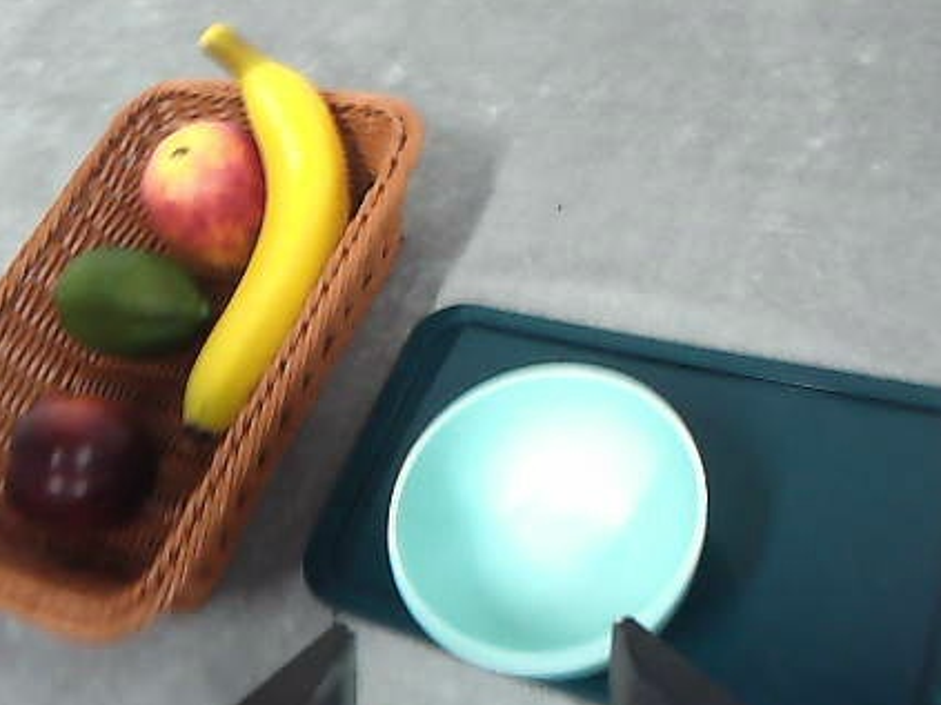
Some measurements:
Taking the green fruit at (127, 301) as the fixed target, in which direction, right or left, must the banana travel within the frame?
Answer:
left
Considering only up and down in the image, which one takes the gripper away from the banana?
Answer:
down
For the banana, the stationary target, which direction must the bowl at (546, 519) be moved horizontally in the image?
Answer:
left
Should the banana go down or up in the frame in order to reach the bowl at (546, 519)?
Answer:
down
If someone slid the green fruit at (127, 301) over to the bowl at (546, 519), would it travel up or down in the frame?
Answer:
down
